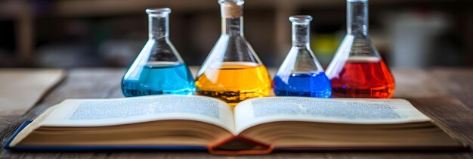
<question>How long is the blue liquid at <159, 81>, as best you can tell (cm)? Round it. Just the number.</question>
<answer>8</answer>
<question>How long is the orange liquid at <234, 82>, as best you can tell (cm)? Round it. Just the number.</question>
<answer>8</answer>
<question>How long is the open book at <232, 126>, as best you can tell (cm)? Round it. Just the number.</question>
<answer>42</answer>
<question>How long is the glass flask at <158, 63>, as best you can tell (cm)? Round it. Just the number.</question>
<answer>10</answer>
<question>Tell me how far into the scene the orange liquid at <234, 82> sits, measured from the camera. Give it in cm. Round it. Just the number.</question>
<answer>118</answer>
